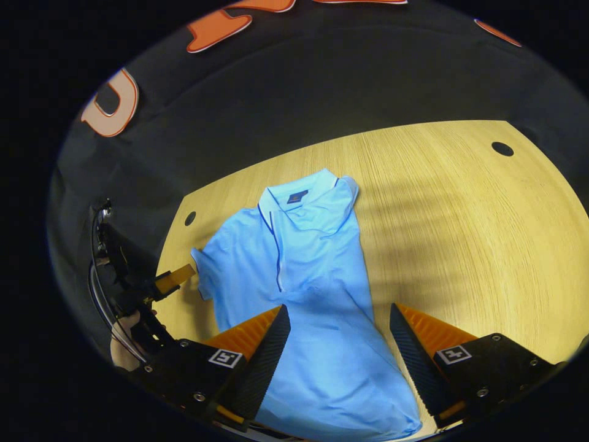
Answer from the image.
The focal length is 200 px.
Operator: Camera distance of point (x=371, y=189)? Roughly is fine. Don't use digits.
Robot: Twelve inches
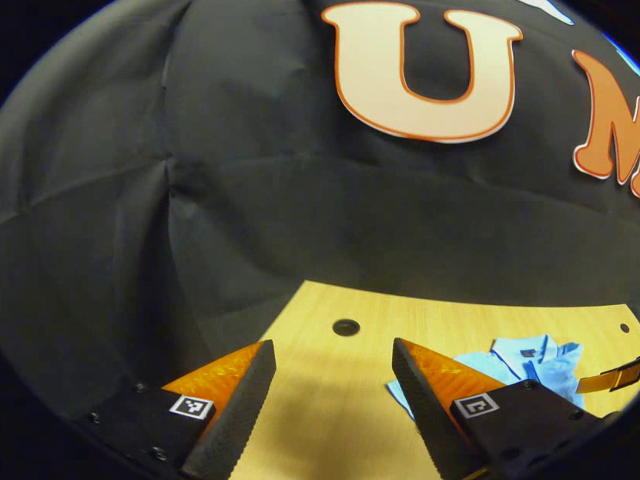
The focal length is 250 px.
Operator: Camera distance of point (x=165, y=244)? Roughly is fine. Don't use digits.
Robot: Sixteen inches
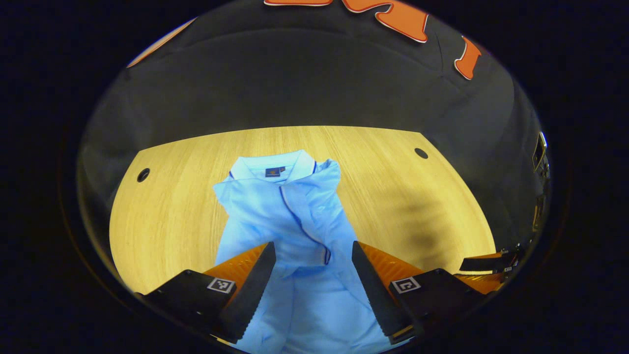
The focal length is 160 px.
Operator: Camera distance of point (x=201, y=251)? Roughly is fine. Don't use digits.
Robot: Seven inches
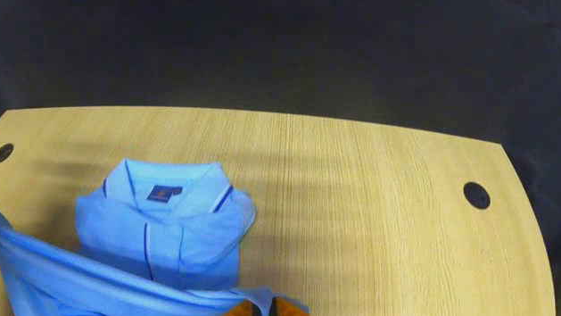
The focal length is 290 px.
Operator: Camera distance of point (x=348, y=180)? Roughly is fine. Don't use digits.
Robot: Fifteen inches
